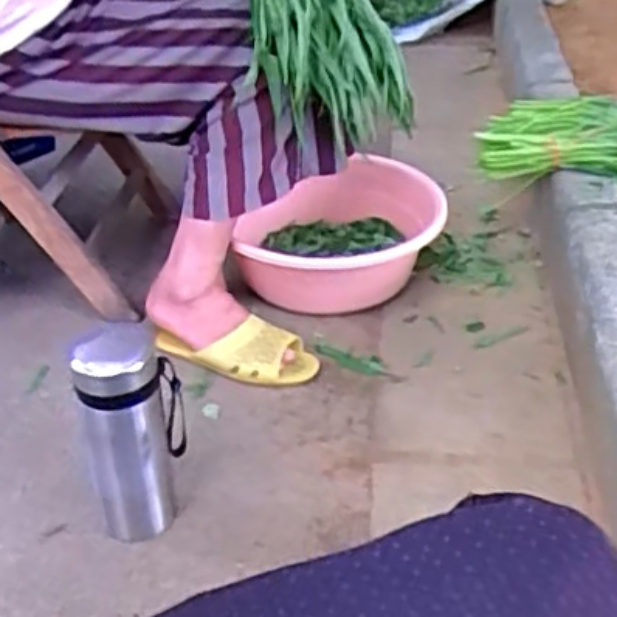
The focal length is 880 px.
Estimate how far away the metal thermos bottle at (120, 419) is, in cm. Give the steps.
Edges: (113, 323), (156, 536)
True size ≈ 22.7 cm
Apparent size = √((156 − 113)² + (536 − 323)²) = 217 px
Distance from the camera = focal length × true size / apparent size = 880 × 22.7 / 217 = 92.1 cm
